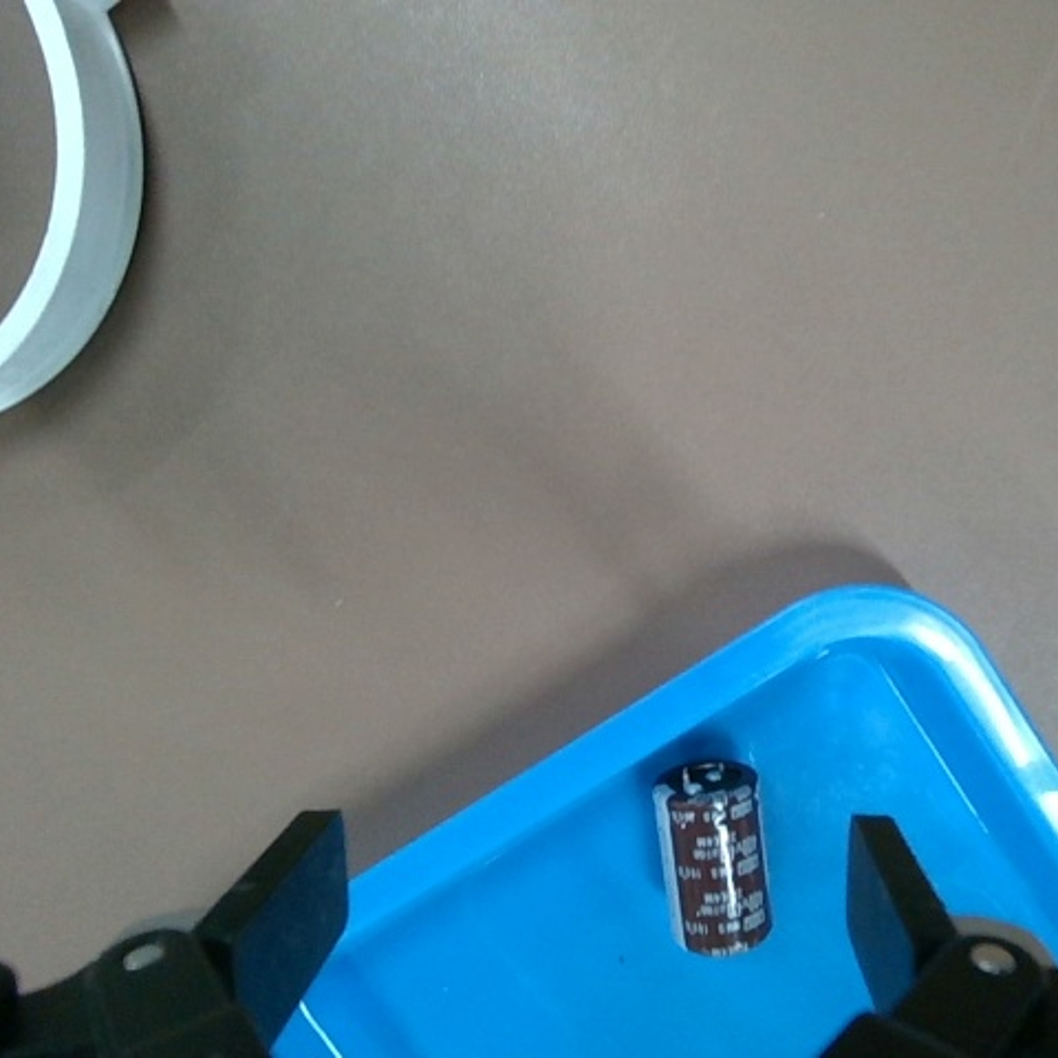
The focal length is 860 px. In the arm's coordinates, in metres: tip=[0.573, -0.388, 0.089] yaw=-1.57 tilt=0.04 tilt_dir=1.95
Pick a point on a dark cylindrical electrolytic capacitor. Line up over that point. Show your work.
Dark cylindrical electrolytic capacitor: pixel (704, 803)
Spot straight below the gripper: (621, 750)
Error right in the image ≈ 0.022 m
Error up in the image ≈ -0.016 m
Image right, in the arm's axes = (cos(yaw), sin(yaw)) = (cos(-1.57), sin(-1.57)) = (0.001, -1.000)
Image up, in the arm's axes = (-sin(yaw), cos(yaw)) = (1.000, 0.001)
Move = error right · image right + error up · image up = 0.022 · (0.001, -1.000) + (-0.016) · (1.000, 0.001) = (-0.016, -0.022) m
New position = tip + move = (0.573, -0.388) + (-0.016, -0.022) = (0.557, -0.410) m
Length of the move = √((-0.016)² + (-0.022)²) = 0.027 m
Lined up before moving (within 0.02 m)? 0.027 ≥ 0.02, so no
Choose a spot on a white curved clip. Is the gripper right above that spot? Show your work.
White curved clip: pixel (58, 309)
Spot straight below the gripper: (621, 750)
Error right in the image ≈ -0.152 m
Error up in the image ≈ 0.120 m
Image right, in the arm's axes = (cos(yaw), sin(yaw)) = (cos(-1.57), sin(-1.57)) = (0.001, -1.000)
Image up, in the arm's axes = (-sin(yaw), cos(yaw)) = (1.000, 0.001)
Move = error right · image right + error up · image up = -0.152 · (0.001, -1.000) + 0.120 · (1.000, 0.001) = (0.120, 0.152) m
New position = tip + move = (0.573, -0.388) + (0.120, 0.152) = (0.693, -0.236) m
Length of the move = √(0.120² + 0.152²) = 0.194 m
Lined up (within 0.02 m)? 0.194 ≥ 0.02, so no
